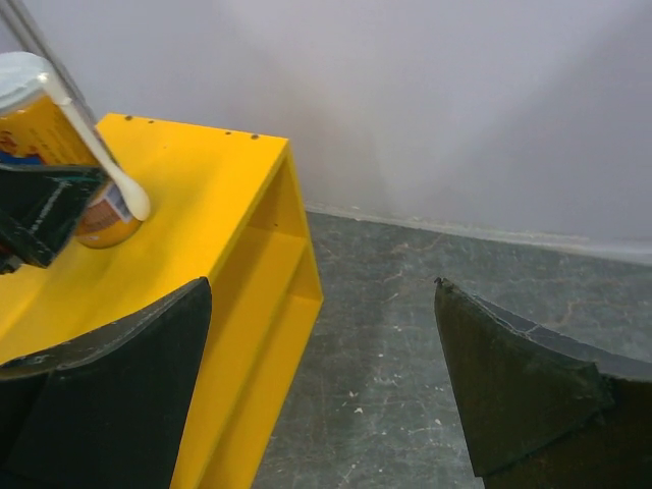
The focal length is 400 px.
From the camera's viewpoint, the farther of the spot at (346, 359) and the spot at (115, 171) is the spot at (346, 359).
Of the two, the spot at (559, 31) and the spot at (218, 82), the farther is the spot at (218, 82).
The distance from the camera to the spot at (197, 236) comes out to 14 inches.
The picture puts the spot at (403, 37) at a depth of 19 inches.
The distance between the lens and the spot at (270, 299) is 19 inches.
